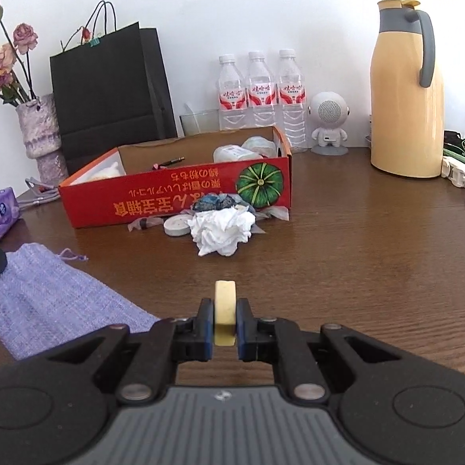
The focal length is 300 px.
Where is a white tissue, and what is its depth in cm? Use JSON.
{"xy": [217, 231], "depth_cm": 28.8}
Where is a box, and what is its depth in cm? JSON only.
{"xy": [144, 192], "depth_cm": 36.9}
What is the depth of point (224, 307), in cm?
12.5
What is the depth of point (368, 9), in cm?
45.0
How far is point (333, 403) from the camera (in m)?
0.052
